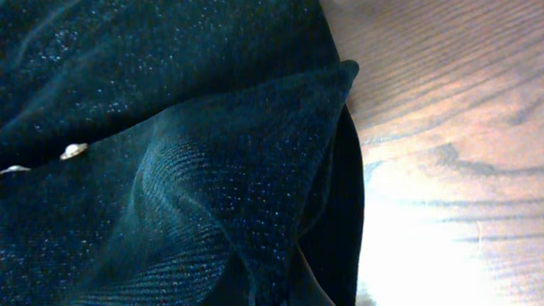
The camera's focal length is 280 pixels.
The actual distance between the point at (x=533, y=195) and the point at (x=495, y=189) is close to 24 millimeters.
The point at (x=476, y=223) sits 221 millimeters from the camera.
The point at (x=388, y=45) appears at a camera distance of 226 millimeters.
